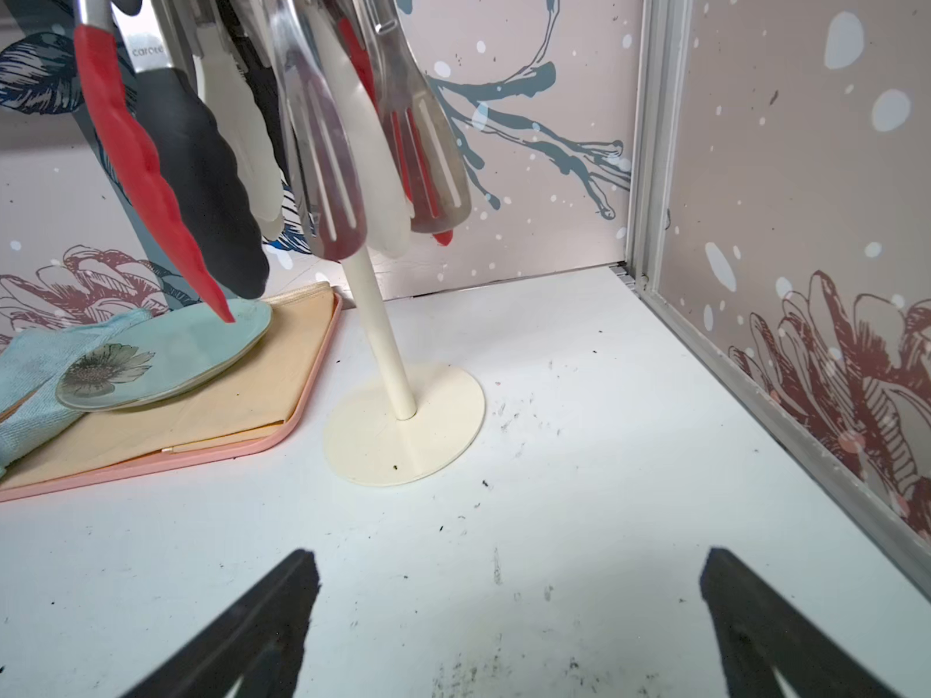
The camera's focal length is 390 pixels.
I need to move sideways to line up with the pink tray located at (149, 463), and the move is 0.29 m left.
Depth-wise, along the approach, the pink tray lies in front of the fingers by 0.18 m.
